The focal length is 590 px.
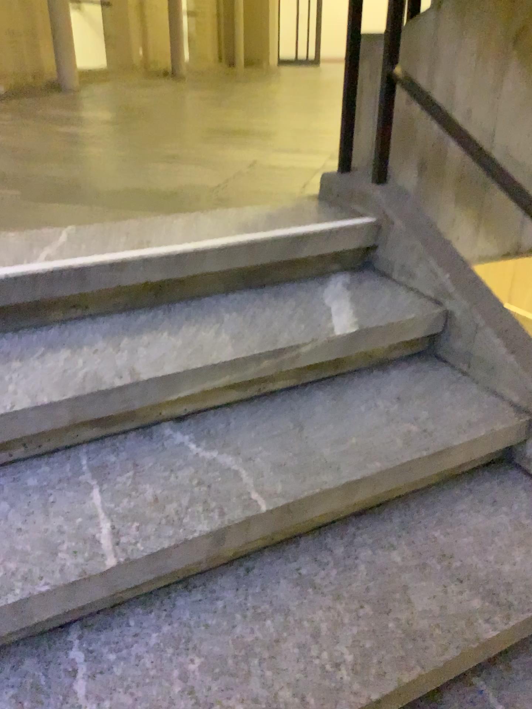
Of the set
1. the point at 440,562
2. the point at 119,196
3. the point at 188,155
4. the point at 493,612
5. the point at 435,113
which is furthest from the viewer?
the point at 188,155

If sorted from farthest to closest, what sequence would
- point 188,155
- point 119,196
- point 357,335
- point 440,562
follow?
point 188,155 → point 119,196 → point 357,335 → point 440,562

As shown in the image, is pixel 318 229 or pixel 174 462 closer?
pixel 174 462

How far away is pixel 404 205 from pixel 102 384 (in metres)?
1.07

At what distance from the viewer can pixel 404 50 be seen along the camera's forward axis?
72.9 inches

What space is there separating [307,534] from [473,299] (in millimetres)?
733

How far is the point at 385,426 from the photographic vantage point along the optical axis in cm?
137

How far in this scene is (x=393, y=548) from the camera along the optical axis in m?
1.24

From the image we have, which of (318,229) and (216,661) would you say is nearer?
(216,661)

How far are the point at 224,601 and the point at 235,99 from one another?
4.34 metres

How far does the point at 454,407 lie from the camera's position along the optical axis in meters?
1.44

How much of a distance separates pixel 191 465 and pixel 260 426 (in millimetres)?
201

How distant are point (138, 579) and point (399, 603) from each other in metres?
0.49

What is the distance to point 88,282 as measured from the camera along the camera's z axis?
1.45 m

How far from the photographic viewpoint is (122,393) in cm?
125

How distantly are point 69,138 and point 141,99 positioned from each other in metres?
1.77

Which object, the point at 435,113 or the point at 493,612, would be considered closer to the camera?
the point at 493,612

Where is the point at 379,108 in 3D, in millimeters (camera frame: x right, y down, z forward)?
(389, -810, 2012)

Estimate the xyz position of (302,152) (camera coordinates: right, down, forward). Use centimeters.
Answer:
(18, -93, 283)

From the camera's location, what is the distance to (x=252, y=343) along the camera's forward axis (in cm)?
140

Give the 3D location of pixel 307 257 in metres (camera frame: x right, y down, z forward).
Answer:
(0.13, -0.27, 1.77)

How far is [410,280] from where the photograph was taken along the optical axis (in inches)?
67.2

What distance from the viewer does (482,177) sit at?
168cm
